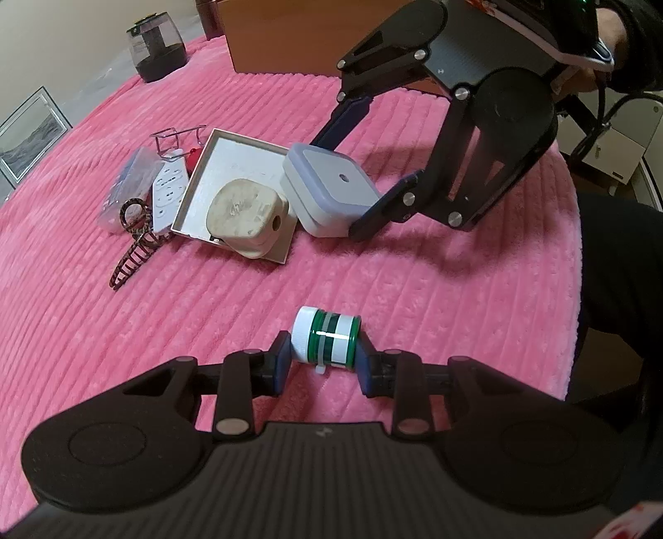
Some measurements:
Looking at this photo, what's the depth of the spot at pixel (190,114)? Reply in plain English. That's 36.9cm.
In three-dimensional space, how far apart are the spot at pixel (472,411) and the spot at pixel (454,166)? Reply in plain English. About 11.9cm, straight-line.
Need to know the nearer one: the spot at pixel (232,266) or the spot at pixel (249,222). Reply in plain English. The spot at pixel (249,222) is in front.
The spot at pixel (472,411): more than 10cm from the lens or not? nope
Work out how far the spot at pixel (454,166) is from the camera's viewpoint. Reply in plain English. Estimated at 14.1cm.
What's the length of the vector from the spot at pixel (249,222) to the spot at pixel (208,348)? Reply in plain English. Around 8.5cm.
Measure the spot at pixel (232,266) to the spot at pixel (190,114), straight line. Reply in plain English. Looks like 28.5cm.
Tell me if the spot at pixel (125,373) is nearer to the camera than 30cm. yep
